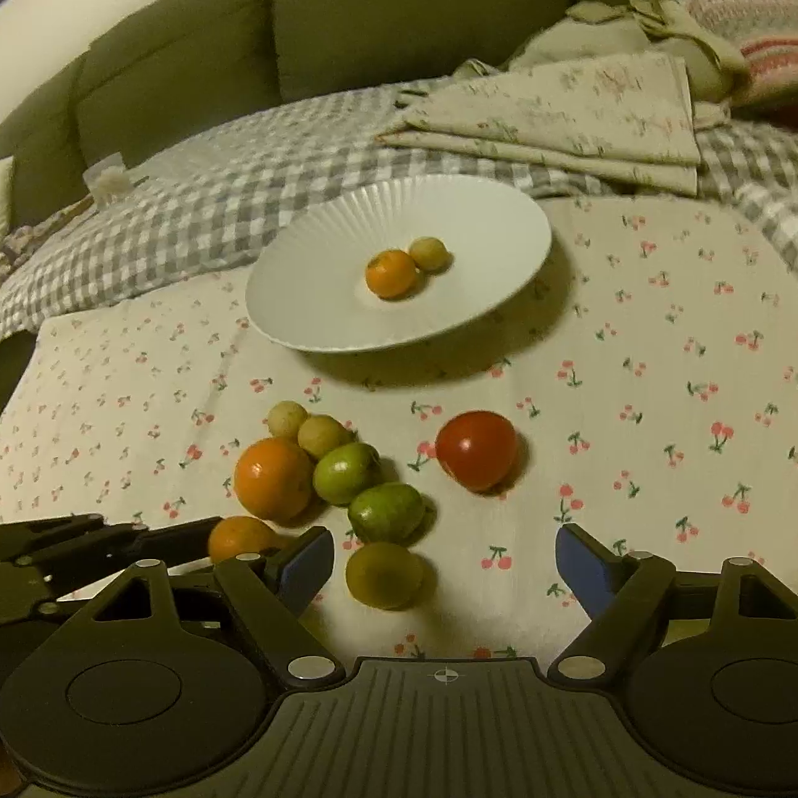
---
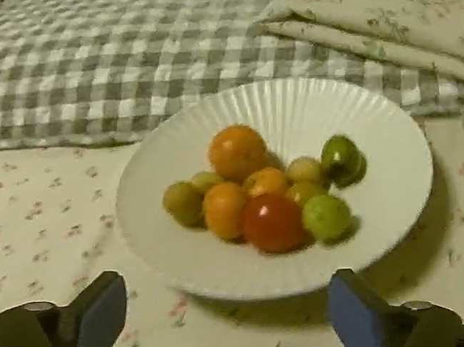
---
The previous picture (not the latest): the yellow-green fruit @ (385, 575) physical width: 3.2 centimeters
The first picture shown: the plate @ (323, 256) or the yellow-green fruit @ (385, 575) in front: The yellow-green fruit
